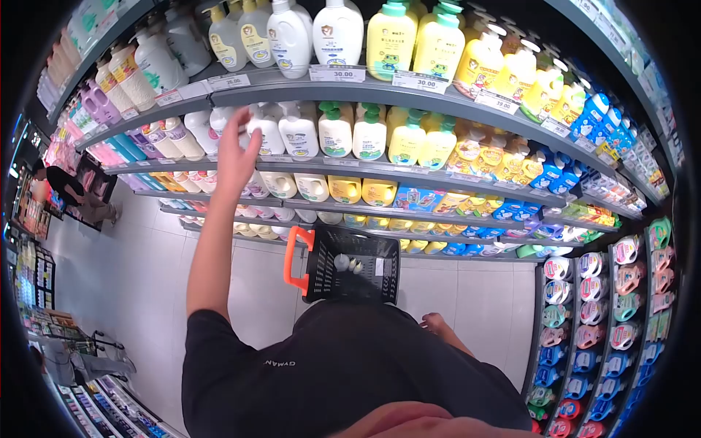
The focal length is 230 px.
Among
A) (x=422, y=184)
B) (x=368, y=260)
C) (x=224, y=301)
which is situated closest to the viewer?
(x=224, y=301)

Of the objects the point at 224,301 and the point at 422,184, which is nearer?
the point at 224,301

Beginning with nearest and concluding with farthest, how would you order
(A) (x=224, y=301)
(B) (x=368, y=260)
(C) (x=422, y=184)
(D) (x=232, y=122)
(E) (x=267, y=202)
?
(D) (x=232, y=122), (A) (x=224, y=301), (C) (x=422, y=184), (E) (x=267, y=202), (B) (x=368, y=260)

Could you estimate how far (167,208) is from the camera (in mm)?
1375

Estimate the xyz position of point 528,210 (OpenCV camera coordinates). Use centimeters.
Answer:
(86.1, -3.3, 81.2)

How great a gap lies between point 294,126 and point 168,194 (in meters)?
1.085

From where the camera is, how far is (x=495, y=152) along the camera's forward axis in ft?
1.689

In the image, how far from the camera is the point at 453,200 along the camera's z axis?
78.9 cm

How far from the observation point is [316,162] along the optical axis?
0.646 metres

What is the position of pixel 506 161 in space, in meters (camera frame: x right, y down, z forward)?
(0.472, -0.165, 0.529)

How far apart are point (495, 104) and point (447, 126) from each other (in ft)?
0.487

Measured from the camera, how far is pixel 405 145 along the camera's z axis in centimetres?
53.4

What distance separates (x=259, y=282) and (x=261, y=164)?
3.984 ft

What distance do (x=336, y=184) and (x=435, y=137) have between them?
0.404m

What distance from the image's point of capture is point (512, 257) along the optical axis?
1585 millimetres

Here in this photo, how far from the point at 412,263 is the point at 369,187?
3.795 ft

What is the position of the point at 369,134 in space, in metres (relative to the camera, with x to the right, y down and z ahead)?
(0.055, -0.204, 0.526)

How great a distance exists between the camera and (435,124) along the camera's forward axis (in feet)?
1.759

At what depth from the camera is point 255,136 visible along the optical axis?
34.3cm

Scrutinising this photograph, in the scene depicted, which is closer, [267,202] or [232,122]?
[232,122]

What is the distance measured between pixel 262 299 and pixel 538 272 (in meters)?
2.448

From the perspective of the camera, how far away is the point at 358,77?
34.4 cm
